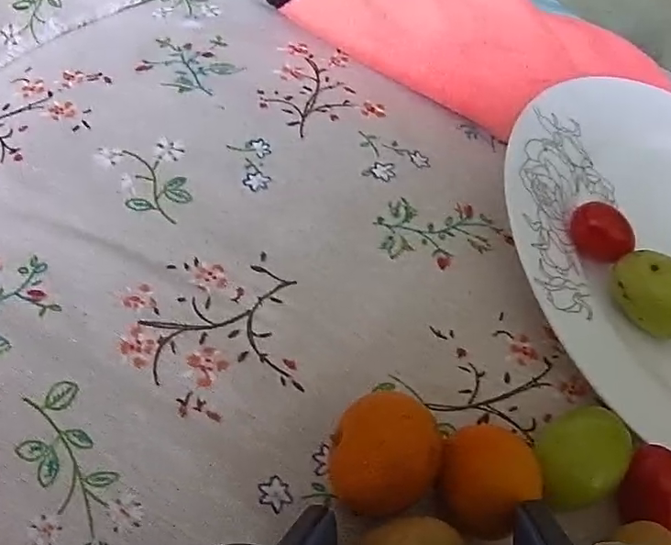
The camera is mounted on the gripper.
I need to know if the surface at (192,469) is closer than 7 cm to the camera. Yes or no?
no
Depth estimate for the surface at (403,544), please.
15.0 cm
What depth would a depth sensor at the camera report for the surface at (560,146)?
25.7 cm
The surface at (166,13) — depth?
28.3 cm
Depth estimate for the surface at (456,350), please.
21.0 cm
What's the depth of the surface at (377,26) in this frame?
27.3 cm
